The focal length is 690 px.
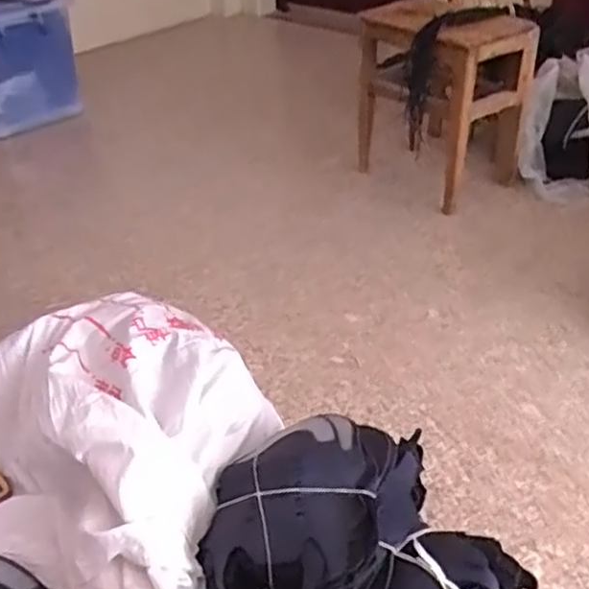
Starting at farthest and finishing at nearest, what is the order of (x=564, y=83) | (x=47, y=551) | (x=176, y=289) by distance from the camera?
(x=564, y=83) > (x=176, y=289) > (x=47, y=551)

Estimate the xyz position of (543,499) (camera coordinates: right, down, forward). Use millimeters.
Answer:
(382, 315, 1044)

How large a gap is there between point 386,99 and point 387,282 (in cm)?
54.3

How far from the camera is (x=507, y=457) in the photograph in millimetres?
1117

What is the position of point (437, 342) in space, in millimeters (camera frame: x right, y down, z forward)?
(278, 94, 1335)

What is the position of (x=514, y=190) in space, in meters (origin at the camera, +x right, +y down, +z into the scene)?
(0.554, -0.261, 1.751)

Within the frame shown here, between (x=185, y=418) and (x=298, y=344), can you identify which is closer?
(x=185, y=418)

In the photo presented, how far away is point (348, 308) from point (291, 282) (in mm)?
135

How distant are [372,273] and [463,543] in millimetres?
705

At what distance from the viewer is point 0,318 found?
1.411 metres

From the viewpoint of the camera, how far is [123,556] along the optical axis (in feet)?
2.493

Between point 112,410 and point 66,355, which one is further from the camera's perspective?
point 66,355

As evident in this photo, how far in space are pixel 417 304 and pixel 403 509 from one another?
0.649m

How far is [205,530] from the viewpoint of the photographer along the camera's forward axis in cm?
84.1

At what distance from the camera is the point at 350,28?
2.259 metres

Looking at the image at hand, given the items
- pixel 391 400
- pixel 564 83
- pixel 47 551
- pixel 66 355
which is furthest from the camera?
pixel 564 83

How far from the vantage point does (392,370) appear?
126.9 cm

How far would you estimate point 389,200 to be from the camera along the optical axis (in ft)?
5.810

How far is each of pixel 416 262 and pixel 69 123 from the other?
1.197m

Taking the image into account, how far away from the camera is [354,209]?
5.729 feet

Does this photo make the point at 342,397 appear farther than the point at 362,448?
Yes

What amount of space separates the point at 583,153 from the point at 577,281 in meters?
0.418

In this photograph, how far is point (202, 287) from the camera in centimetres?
147.7
